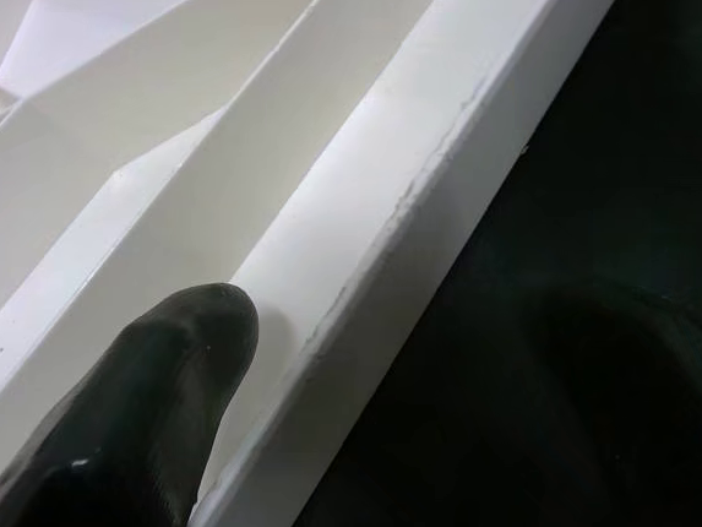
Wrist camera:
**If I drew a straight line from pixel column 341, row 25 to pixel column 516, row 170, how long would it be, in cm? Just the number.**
6.1

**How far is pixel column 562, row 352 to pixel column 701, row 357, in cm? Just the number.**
2.7

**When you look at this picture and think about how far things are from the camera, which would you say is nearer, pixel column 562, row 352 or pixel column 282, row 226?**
pixel column 562, row 352

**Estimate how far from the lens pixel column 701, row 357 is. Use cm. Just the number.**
6.2

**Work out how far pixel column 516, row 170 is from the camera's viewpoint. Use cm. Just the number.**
12.2

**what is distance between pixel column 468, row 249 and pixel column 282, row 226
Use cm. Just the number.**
5.1

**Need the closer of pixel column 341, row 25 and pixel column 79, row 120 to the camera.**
pixel column 341, row 25

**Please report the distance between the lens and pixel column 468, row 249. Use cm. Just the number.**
11.9

